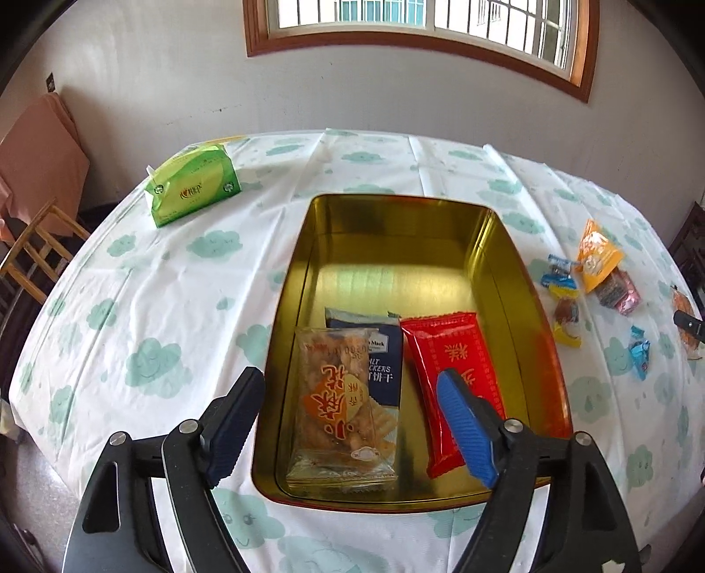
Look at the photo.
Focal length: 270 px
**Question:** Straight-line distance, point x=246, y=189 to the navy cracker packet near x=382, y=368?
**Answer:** Straight line: 30.7cm.

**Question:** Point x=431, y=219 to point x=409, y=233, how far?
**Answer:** Around 2.8cm, point to point.

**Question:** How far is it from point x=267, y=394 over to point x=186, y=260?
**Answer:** My estimate is 20.9cm.

